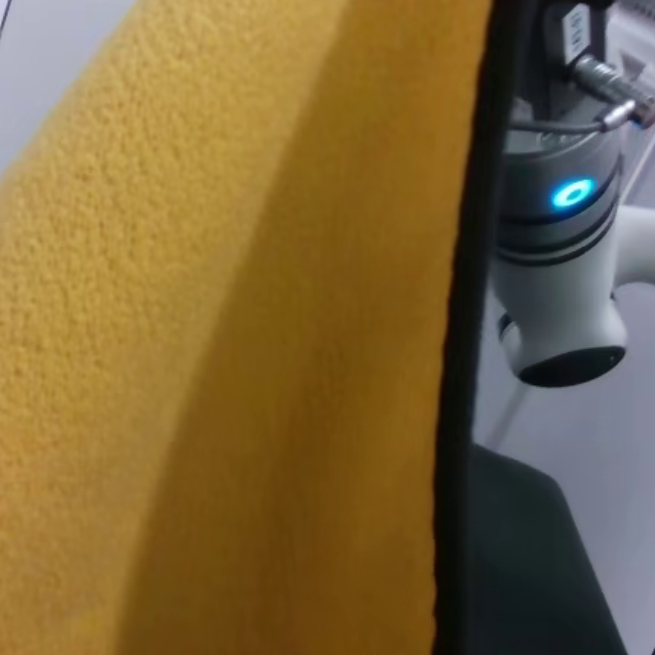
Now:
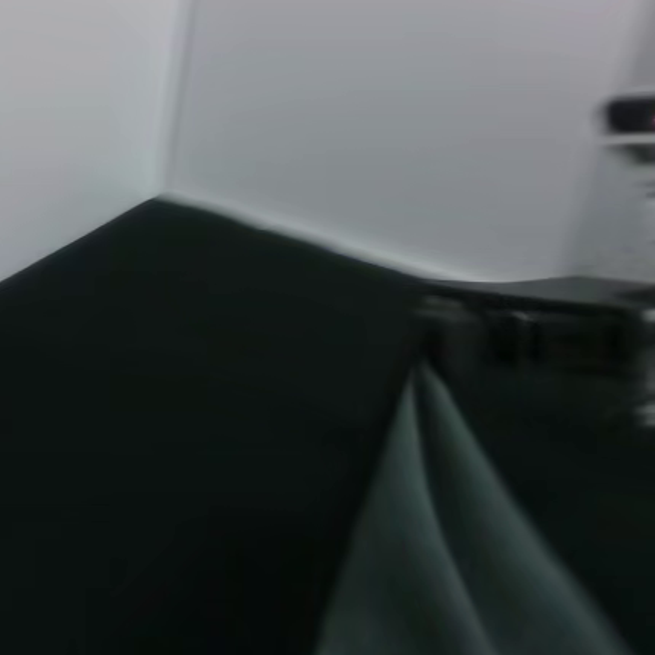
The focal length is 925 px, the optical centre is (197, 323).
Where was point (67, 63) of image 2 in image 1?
out of view
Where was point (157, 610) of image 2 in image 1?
out of view
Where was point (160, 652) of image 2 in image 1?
out of view
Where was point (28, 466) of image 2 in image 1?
out of view
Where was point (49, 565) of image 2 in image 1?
out of view
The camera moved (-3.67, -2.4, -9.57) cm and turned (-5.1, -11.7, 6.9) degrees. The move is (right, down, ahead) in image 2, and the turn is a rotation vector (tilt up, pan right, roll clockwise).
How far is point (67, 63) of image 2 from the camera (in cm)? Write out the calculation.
In image 1: out of view, so can't triangulate
Estimated depth ≈ 69.4 cm
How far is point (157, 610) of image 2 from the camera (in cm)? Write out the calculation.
In image 1: out of view, so can't triangulate
Estimated depth ≈ 41.9 cm
